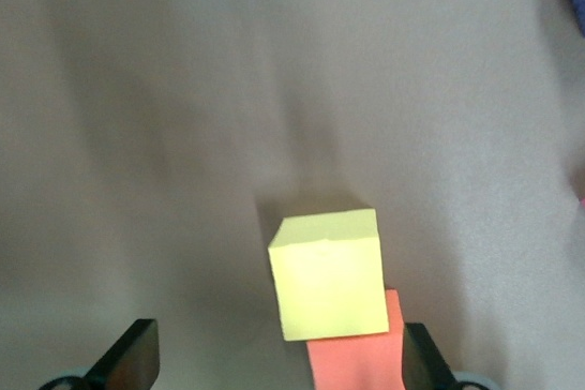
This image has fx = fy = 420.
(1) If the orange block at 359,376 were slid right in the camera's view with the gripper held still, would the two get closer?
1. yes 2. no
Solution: 2
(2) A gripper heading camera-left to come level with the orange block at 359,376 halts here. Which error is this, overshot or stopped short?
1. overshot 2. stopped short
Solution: 1
